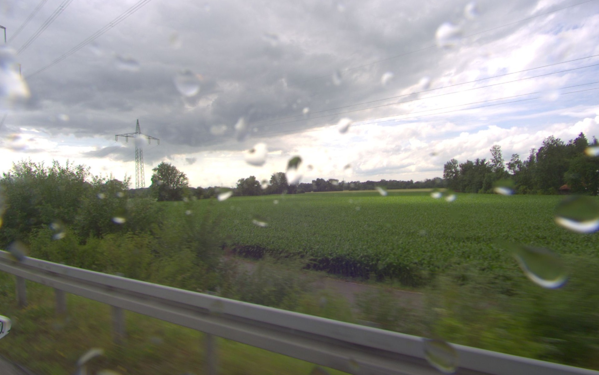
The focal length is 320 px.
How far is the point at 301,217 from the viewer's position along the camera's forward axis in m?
51.0

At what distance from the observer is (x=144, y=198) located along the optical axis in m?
14.5

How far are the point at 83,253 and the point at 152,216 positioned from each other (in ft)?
12.8

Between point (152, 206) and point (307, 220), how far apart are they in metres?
33.4

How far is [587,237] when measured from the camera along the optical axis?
26.9m

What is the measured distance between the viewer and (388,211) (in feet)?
196

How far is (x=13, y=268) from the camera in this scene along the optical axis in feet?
14.7

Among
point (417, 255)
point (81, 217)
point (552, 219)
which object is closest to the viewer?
point (81, 217)

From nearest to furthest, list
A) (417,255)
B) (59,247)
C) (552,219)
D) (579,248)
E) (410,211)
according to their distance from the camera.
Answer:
1. (59,247)
2. (417,255)
3. (579,248)
4. (552,219)
5. (410,211)

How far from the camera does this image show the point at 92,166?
53.6 ft

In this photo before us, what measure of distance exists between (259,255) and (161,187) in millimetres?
14618

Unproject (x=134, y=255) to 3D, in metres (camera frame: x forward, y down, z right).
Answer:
(8.32, 1.72, -4.31)

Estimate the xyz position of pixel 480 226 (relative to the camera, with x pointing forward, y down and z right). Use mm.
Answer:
(33508, 3906, 18772)

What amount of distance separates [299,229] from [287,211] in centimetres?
3267

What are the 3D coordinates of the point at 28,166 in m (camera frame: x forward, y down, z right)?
(15.55, -1.00, -13.27)

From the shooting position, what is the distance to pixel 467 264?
18.3 metres

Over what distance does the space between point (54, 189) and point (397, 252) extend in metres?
20.0

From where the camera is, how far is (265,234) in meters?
32.5

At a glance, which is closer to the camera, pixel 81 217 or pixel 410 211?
pixel 81 217

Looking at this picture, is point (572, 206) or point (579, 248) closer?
point (579, 248)

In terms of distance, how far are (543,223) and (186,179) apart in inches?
1636

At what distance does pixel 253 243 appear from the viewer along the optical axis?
28444 millimetres

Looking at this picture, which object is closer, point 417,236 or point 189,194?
point 189,194
